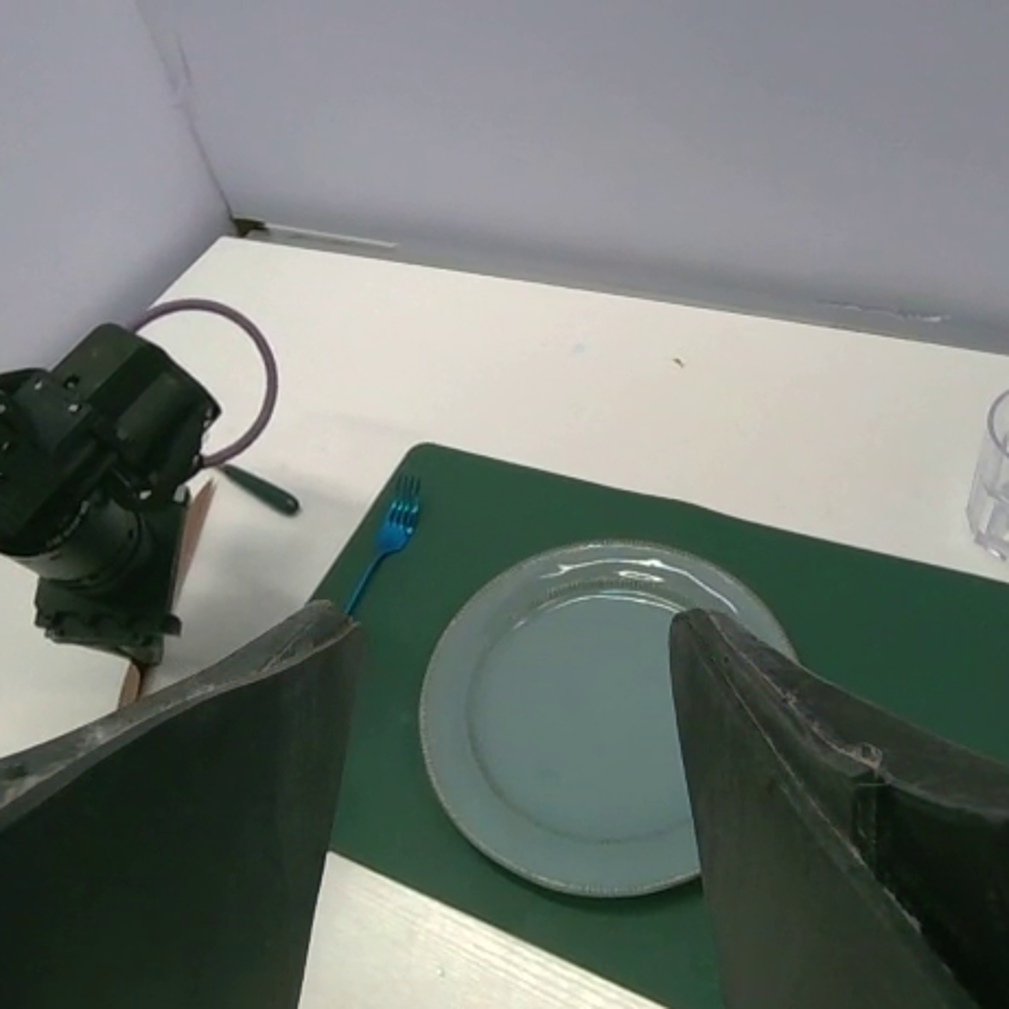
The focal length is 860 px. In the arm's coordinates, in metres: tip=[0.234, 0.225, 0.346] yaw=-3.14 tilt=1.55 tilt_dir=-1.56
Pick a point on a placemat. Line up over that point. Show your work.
Placemat: at (942, 646)
Where the gripper would land: (624, 1000)
Gap right in the image ≈ 0.199 m
Gap up in the image ≈ 0.182 m
Image right, in the arm's axes = (cos(yaw), sin(yaw)) = (cos(-3.14), sin(-3.14)) = (-1.000, -0.002)
Image up, in the arm's axes = (-sin(yaw), cos(yaw)) = (0.002, -1.000)
Move = gap right × image right + gap up × image up = 0.199 × (-1.000, -0.002) + 0.182 × (0.002, -1.000) = (-0.199, -0.182) m
Goal = tip + move = (0.234, 0.225) + (-0.199, -0.182) = (0.035, 0.043) m
Length of the move = √((-0.199)² + (-0.182)²) = 0.270 m
Already lined up (within 0.02 m)? 0.270 ≥ 0.02, so no
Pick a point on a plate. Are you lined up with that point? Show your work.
Plate: at (548, 723)
Where the gripper would land: (624, 1000)
Gap right in the image ≈ -0.035 m
Gap up in the image ≈ 0.144 m
Image right, in the arm's axes = (cos(yaw), sin(yaw)) = (cos(-3.14), sin(-3.14)) = (-1.000, -0.002)
Image up, in the arm's axes = (-sin(yaw), cos(yaw)) = (0.002, -1.000)
Move = gap right × image right + gap up × image up = -0.035 × (-1.000, -0.002) + 0.144 × (0.002, -1.000) = (0.035, -0.144) m
Goal = tip + move = (0.234, 0.225) + (0.035, -0.144) = (0.269, 0.081) m
Length of the move = √(0.035² + (-0.144)²) = 0.148 m
Lined up (within 0.02 m)? 0.148 ≥ 0.02, so no
